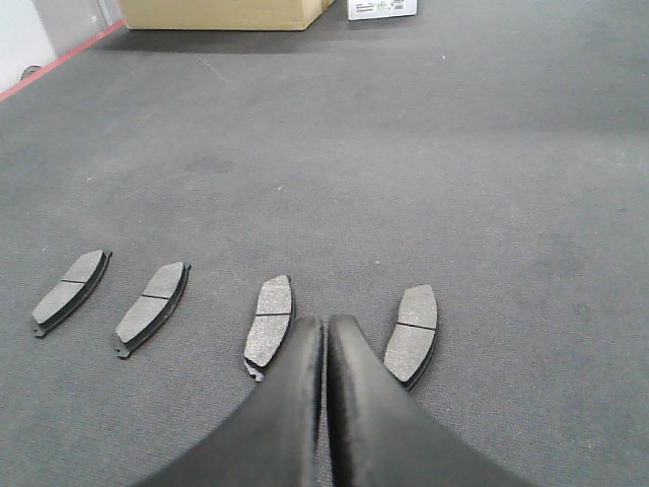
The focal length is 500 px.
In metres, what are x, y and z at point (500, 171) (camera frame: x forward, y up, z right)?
(0.578, 0.063, 0.204)

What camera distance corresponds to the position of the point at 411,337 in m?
0.404

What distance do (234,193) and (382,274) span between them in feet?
0.759

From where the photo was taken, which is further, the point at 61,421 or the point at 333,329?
the point at 61,421

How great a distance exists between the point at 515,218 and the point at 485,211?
3.1 cm

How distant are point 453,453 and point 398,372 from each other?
32.3 centimetres

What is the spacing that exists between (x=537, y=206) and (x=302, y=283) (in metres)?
0.258

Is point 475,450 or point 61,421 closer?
point 475,450

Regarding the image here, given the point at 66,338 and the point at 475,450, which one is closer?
the point at 475,450

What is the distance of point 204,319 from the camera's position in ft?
1.530

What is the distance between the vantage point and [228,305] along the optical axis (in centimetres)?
47.4

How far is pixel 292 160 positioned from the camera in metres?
0.654

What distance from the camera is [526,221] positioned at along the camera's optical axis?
50.9 cm

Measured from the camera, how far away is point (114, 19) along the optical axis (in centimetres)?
127.7

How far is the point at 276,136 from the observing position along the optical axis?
70.9 centimetres

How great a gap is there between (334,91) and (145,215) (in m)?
0.361

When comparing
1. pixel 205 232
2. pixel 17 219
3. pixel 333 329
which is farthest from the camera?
pixel 17 219

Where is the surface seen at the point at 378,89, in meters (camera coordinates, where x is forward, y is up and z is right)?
(0.782, 0.214, 0.087)

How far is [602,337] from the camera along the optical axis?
15.63 inches

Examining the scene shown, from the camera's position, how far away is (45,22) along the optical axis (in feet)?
3.575

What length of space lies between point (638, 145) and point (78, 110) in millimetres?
844

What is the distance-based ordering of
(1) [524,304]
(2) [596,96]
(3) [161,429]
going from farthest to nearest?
1. (2) [596,96]
2. (1) [524,304]
3. (3) [161,429]

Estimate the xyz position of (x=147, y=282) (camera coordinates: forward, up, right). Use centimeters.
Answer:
(51.4, -5.7, -17.9)
